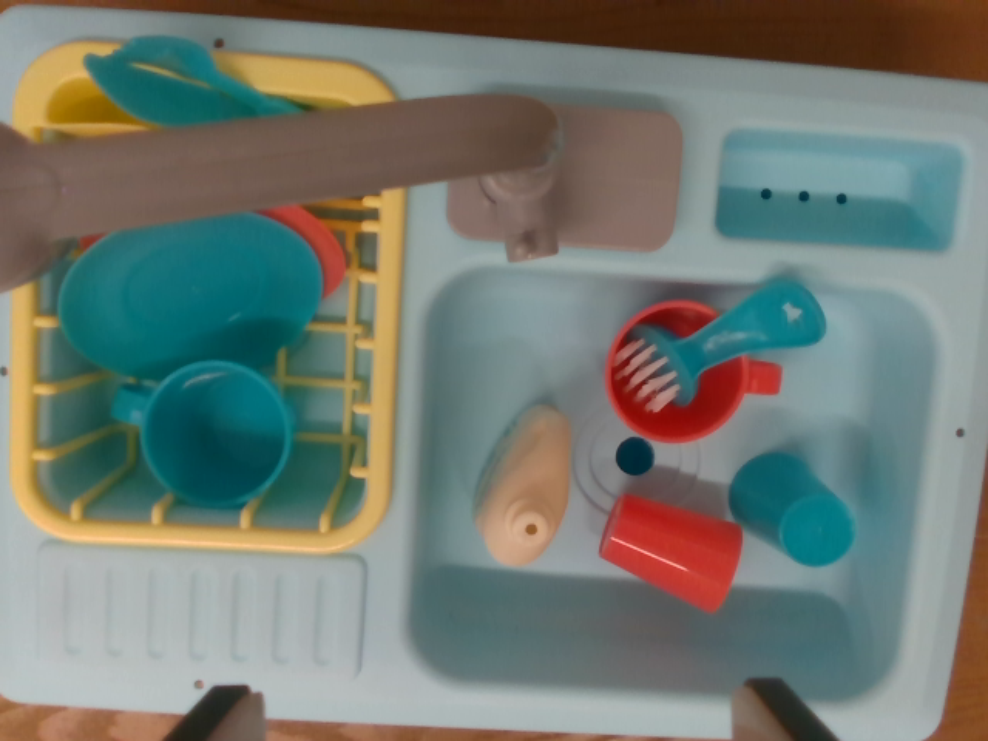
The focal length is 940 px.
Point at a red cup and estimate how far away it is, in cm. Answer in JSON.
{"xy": [673, 550], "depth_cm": 40.3}
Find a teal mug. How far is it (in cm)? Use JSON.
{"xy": [216, 433], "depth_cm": 41.4}
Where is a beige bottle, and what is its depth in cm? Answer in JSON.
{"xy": [525, 482], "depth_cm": 35.1}
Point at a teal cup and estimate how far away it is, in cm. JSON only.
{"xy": [791, 507], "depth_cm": 38.2}
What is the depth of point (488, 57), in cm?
34.3
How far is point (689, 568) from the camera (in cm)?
40.1
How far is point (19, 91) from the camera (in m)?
0.338
